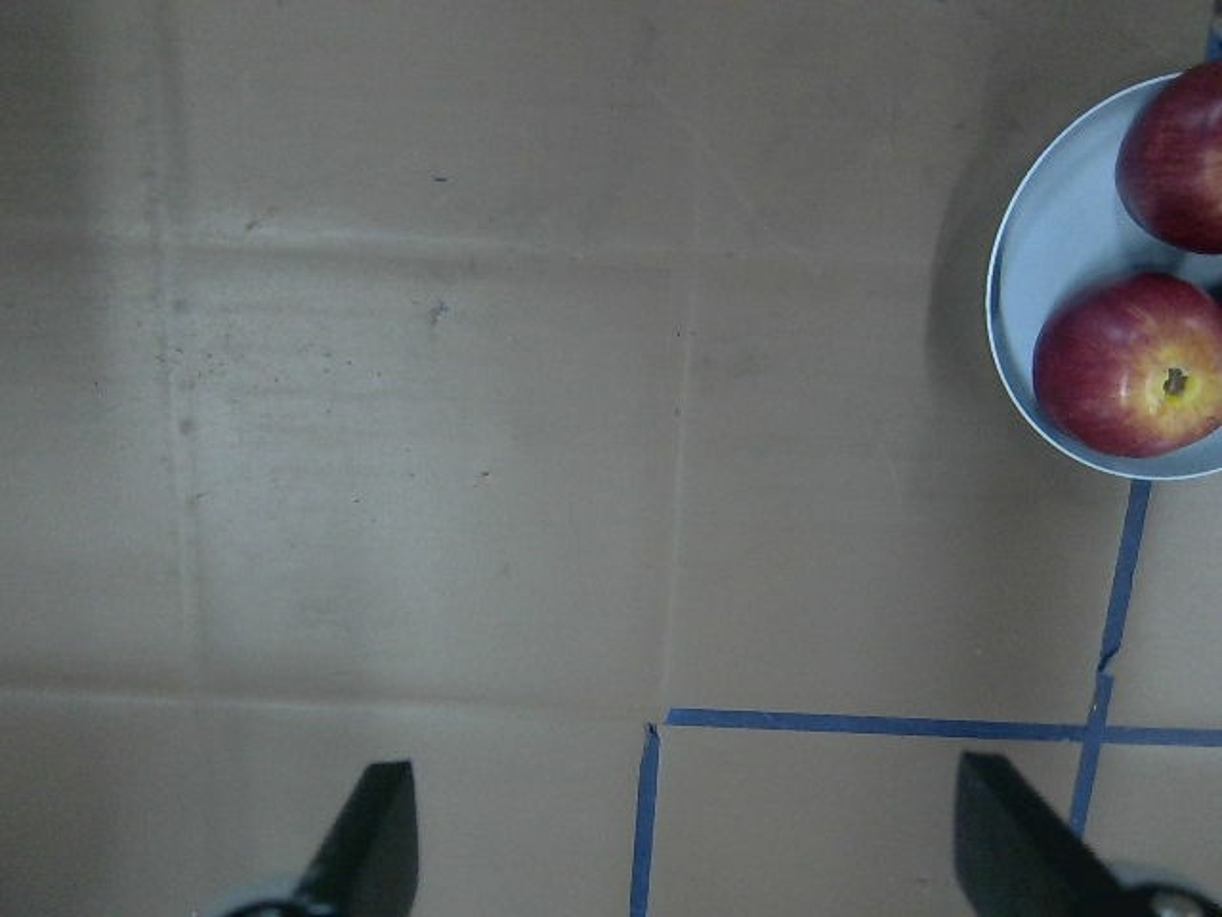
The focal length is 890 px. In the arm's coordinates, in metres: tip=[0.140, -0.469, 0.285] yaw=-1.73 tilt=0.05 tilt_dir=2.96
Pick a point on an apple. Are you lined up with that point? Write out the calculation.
Apple: pixel (1131, 352)
Spot straight below the gripper: (644, 487)
Gap right in the image ≈ 0.196 m
Gap up in the image ≈ 0.065 m
Image right, in the arm's axes = (cos(yaw), sin(yaw)) = (cos(-1.73), sin(-1.73)) = (-0.159, -0.987)
Image up, in the arm's axes = (-sin(yaw), cos(yaw)) = (0.987, -0.159)
Move = gap right · image right + gap up · image up = 0.196 · (-0.159, -0.987) + 0.065 · (0.987, -0.159) = (0.033, -0.204) m
Goal = tip + move = (0.140, -0.469) + (0.033, -0.204) = (0.173, -0.673) m
Distance to move = √(0.033² + (-0.204)²) = 0.207 m
Lined up (within 0.02 m)? 0.207 ≥ 0.02, so no
